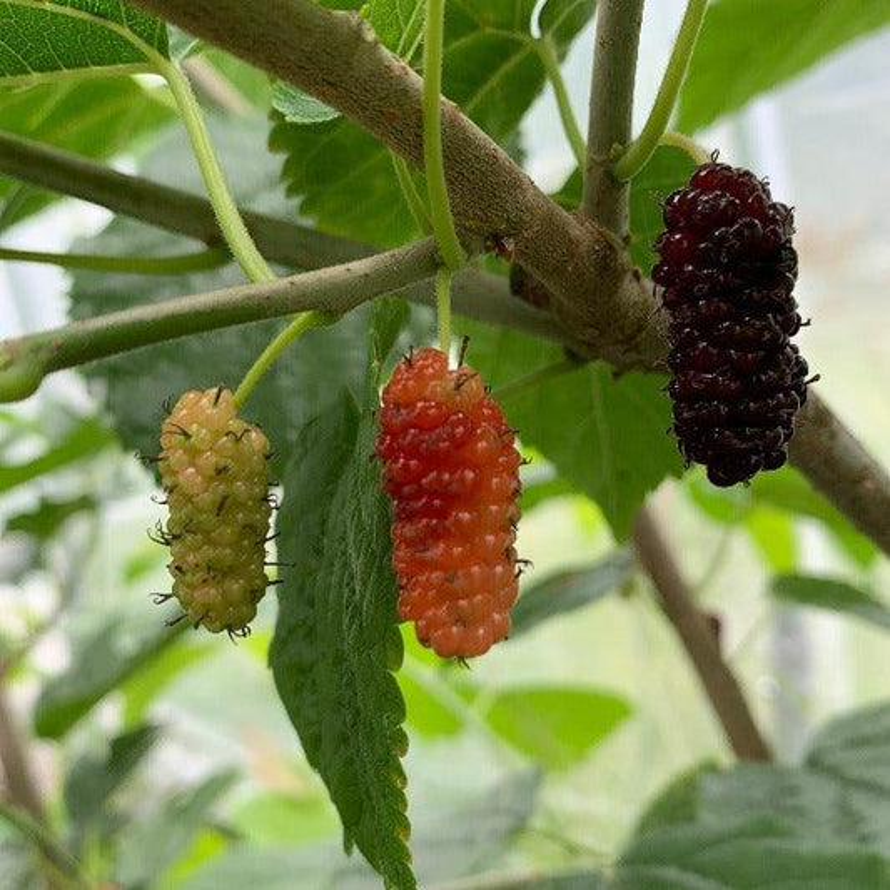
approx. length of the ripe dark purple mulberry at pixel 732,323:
2.8 centimetres.
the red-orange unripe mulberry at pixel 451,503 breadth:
1.1 centimetres.
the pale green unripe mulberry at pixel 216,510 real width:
0.9 centimetres.
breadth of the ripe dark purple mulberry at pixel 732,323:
1.2 centimetres.
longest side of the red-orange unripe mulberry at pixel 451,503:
2.7 centimetres.
